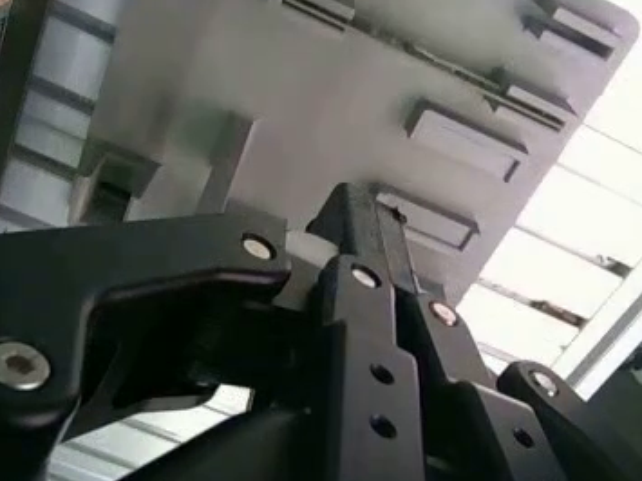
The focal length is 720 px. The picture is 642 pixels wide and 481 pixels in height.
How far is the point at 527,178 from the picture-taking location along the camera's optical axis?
359 millimetres

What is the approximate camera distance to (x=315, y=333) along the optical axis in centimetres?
10.9

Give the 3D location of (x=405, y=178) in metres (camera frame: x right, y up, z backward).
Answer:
(0.042, 0.031, -0.362)

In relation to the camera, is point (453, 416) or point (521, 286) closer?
point (453, 416)

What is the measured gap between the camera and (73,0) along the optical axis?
1.082ft

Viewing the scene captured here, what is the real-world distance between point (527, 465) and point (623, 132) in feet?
1.002

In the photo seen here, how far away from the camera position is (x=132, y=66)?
339mm

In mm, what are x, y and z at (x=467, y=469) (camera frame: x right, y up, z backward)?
(19, -30, -94)

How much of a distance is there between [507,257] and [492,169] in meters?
0.064

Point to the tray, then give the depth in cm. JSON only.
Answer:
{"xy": [239, 71], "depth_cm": 33.8}

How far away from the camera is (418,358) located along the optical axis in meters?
0.121

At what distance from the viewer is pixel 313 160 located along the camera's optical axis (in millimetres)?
358

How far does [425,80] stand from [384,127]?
1.16 inches

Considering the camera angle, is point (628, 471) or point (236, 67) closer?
point (628, 471)

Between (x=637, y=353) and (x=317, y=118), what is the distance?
1.248 metres

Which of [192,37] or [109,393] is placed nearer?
[109,393]

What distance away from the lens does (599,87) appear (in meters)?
0.337

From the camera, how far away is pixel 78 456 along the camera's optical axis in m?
0.482
